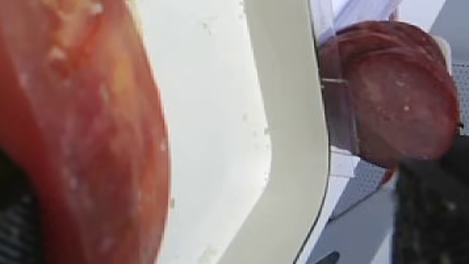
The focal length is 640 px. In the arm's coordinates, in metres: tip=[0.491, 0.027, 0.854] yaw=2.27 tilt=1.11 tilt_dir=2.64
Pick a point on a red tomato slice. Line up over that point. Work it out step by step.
Red tomato slice: pixel (45, 51)
Going straight down, the gripper lands at: (144, 194)
Offset right in the image ≈ -0.025 m
Offset up in the image ≈ 0.030 m
Image right, in the arm's axes = (cos(yaw), sin(yaw)) = (cos(2.27), sin(2.27)) = (-0.644, 0.765)
Image up, in the arm's axes = (-sin(yaw), cos(yaw)) = (-0.765, -0.644)
Move = offset right · image right + offset up · image up = -0.025 · (-0.644, 0.765) + 0.030 · (-0.765, -0.644) = (-0.007, -0.038) m
Goal = tip + move = (0.491, 0.027) + (-0.007, -0.038) = (0.484, -0.011) m
Length of the move = √((-0.007)² + (-0.038)²) = 0.039 m
Already lined up (within 0.02 m)? 0.039 ≥ 0.02, so no
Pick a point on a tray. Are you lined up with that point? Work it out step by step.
Tray: pixel (231, 143)
Going straight down, the gripper lands at: (144, 194)
Offset right in the image ≈ 0.117 m
Offset up in the image ≈ -0.012 m (measured parallel to the ground, though from here the point appears above the landing spot)
Image right, in the arm's axes = (cos(yaw), sin(yaw)) = (cos(2.27), sin(2.27)) = (-0.644, 0.765)
Image up, in the arm's axes = (-sin(yaw), cos(yaw)) = (-0.765, -0.644)
Move = offset right · image right + offset up · image up = 0.117 · (-0.644, 0.765) + (-0.012) · (-0.765, -0.644) = (-0.066, 0.097) m
Goal = tip + move = (0.491, 0.027) + (-0.066, 0.097) = (0.425, 0.124) m
Length of the move = √((-0.066)² + 0.097²) = 0.117 m
Lined up (within 0.02 m)? 0.117 ≥ 0.02, so no
